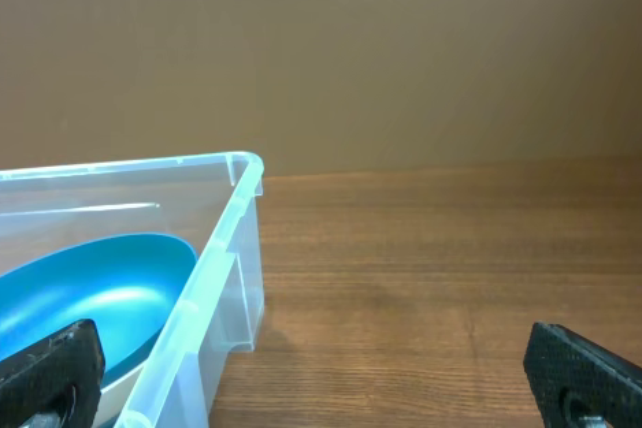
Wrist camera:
How far the fingers are from the blue bowl at (71, 298)? Answer in a sentence.
The blue bowl at (71, 298) is 35.5 cm away.
